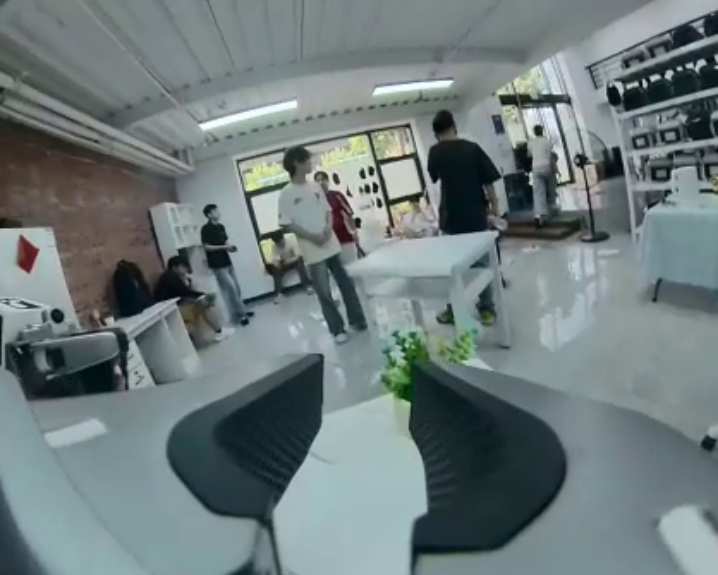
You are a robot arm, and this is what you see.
(1) I'd like to know the distance between the point at column 311, row 201 and the point at column 454, row 14. Answer in metres.
Solution: 2.53 meters.
(2) Estimate how far from the lens the point at column 311, row 201 is. Answer in metres.
Solution: 2.04 meters.
(3) Find the depth of the point at column 596, row 260. Answer in metres.
Solution: 2.13 meters.
